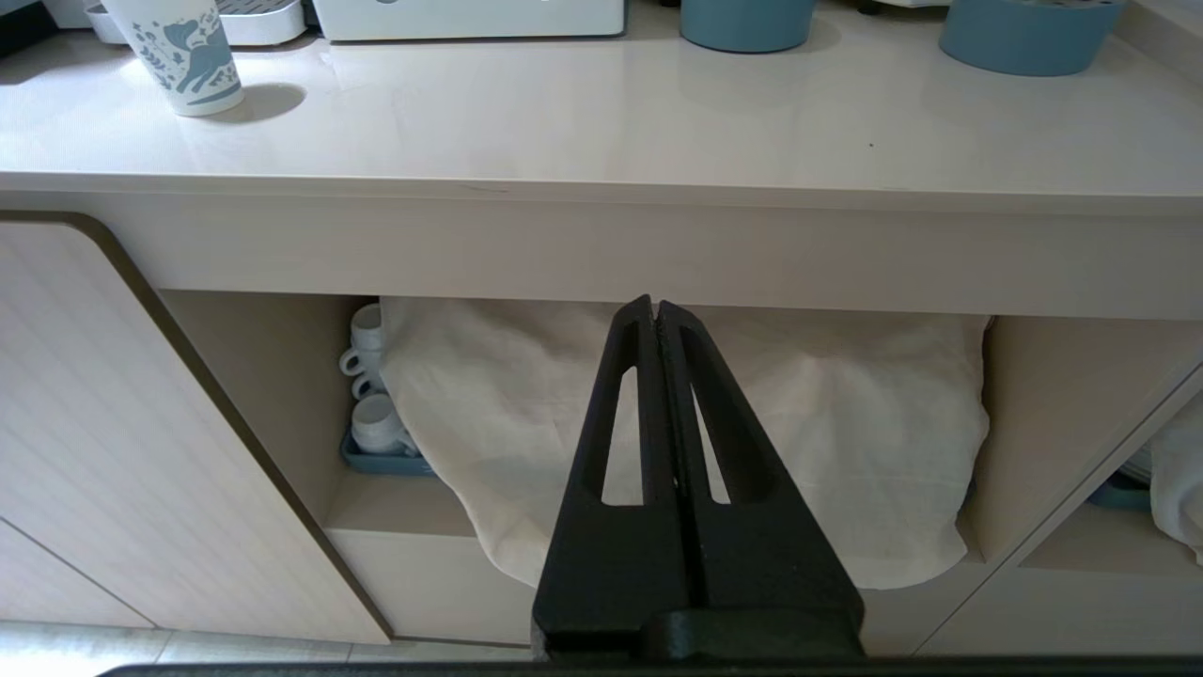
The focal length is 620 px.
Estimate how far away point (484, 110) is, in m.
0.462
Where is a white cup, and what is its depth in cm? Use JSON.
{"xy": [378, 429], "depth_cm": 77.1}
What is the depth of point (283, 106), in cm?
47.5
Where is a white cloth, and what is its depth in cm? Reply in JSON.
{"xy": [858, 379], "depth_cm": 65.6}
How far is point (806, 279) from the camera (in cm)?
42.8
